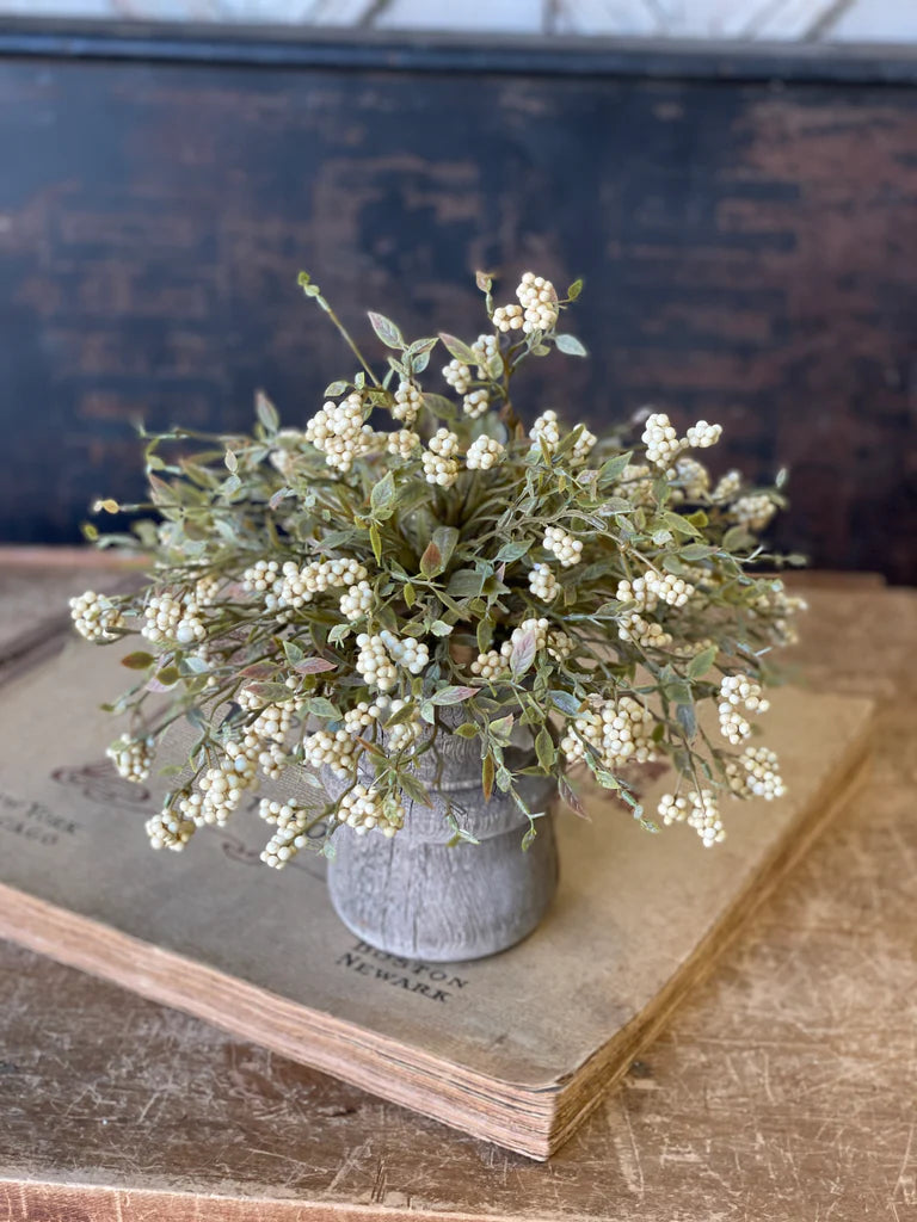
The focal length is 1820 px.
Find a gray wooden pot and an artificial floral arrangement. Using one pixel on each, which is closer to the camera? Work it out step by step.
Gray wooden pot: pixel (442, 875), depth ~ 69.7 cm
Artificial floral arrangement: pixel (443, 599), depth ~ 63.2 cm
Comparison: 63.2 < 69.7
Closer: artificial floral arrangement
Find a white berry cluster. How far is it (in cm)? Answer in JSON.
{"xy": [314, 579], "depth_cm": 62.8}
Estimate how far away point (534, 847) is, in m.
0.72
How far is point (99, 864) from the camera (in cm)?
78.1
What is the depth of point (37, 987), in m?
0.73
